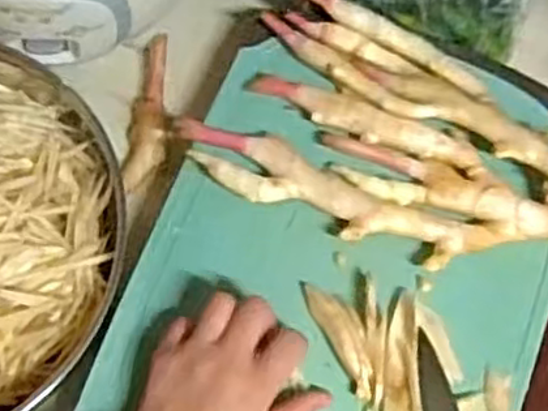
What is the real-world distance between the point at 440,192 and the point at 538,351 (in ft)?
0.412

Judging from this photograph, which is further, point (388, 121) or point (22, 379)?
point (388, 121)

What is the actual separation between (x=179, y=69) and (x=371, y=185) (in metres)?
0.239

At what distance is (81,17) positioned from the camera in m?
0.598

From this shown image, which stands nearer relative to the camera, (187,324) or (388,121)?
(187,324)

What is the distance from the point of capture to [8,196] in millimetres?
566

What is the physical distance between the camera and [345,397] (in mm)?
552

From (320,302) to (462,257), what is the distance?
113 mm

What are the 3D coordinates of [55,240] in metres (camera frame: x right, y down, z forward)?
(-0.152, 0.024, 0.571)

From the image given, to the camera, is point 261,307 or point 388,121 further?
point 388,121

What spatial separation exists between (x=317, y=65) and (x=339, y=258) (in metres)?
0.144

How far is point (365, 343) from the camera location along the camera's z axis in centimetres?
55.9

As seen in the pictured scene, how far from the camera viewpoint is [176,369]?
50.7cm

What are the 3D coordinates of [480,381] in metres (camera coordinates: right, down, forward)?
(0.136, 0.118, 0.570)

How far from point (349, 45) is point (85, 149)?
0.209 m

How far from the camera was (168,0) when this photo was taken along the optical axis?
664mm

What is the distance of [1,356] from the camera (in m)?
0.534

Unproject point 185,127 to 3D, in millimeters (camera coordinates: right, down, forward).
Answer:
(-64, -55, 605)

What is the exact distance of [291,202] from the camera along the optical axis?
595 mm

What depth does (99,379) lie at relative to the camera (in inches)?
21.73

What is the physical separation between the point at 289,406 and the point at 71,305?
0.162m
